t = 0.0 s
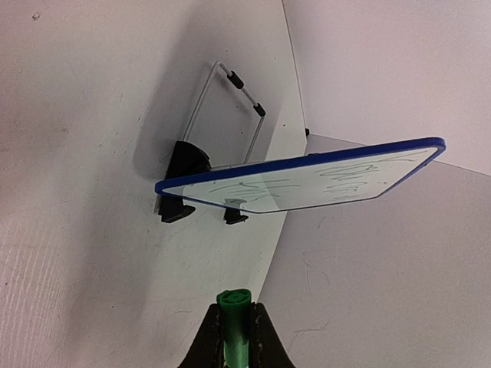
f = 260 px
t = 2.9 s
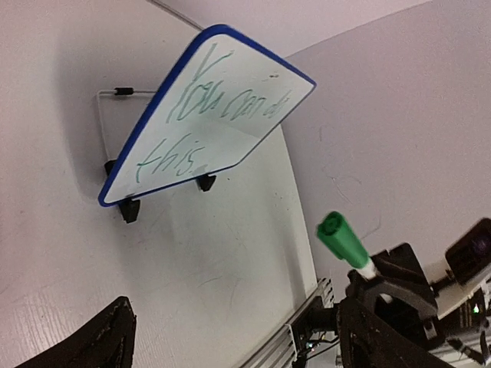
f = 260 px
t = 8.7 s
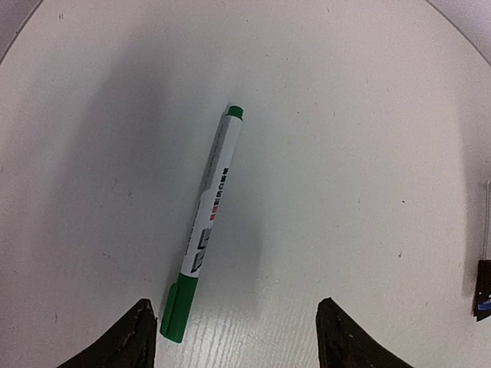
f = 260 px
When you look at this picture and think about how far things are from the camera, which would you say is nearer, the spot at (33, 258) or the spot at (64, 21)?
The spot at (33, 258).
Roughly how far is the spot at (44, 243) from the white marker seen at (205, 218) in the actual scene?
100 mm.
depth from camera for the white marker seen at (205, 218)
146 mm.
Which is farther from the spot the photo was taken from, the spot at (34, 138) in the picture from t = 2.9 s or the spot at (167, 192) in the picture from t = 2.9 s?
The spot at (167, 192) in the picture from t = 2.9 s.
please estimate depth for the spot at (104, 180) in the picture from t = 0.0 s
169 mm.
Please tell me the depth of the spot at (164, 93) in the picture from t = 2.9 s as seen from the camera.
164 mm.
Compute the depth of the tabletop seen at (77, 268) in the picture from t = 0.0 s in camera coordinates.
156 mm.
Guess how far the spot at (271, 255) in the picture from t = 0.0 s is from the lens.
738 mm.
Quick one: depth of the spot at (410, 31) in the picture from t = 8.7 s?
228 mm.
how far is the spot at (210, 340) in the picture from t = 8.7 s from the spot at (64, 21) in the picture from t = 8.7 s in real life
243 mm.
